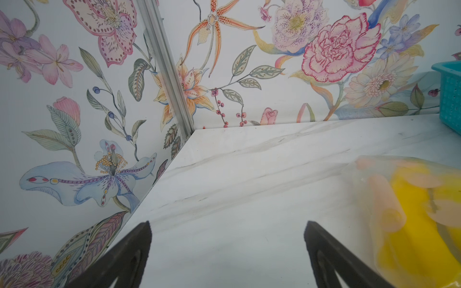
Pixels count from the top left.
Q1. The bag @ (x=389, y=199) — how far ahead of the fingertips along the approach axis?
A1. 2 in

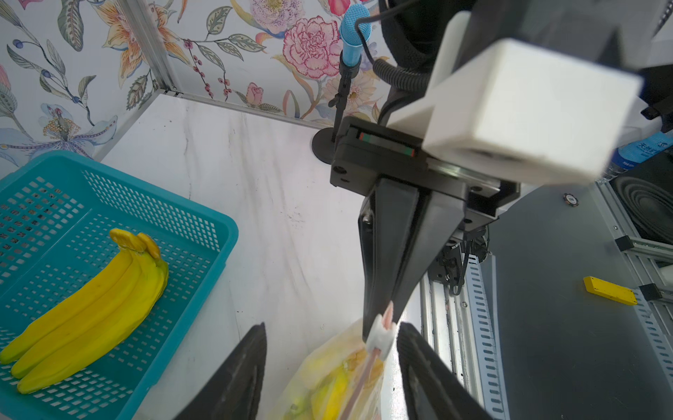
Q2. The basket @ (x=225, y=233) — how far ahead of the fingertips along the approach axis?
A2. 10 in

